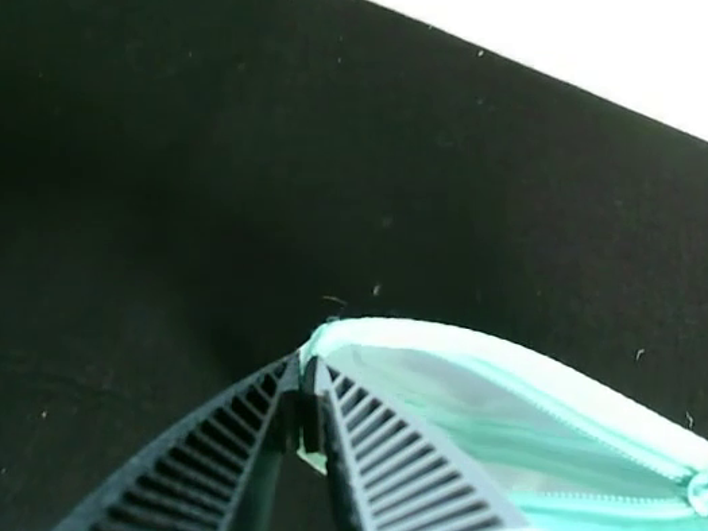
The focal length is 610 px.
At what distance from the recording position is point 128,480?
9.1cm

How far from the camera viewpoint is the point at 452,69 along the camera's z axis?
30.9 centimetres

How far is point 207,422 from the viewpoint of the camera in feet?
0.362

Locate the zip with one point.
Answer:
(606, 500)

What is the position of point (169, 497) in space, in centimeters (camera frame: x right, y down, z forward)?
(-2.8, 3.5, 9.1)

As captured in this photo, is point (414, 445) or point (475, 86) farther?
point (475, 86)

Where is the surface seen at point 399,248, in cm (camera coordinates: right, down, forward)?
(2.1, -0.8, 28.3)

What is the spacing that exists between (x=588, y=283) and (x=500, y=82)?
0.110 meters

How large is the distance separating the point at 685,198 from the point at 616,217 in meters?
0.039

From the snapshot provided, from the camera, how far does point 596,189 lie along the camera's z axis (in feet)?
1.002

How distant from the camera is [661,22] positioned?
33.0 centimetres

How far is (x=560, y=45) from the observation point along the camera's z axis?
0.320 m

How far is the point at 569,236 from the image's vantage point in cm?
29.7

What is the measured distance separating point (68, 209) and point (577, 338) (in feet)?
0.779

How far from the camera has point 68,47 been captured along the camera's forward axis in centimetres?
28.7

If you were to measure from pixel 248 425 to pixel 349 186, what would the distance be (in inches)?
7.28

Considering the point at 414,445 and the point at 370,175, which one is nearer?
the point at 414,445
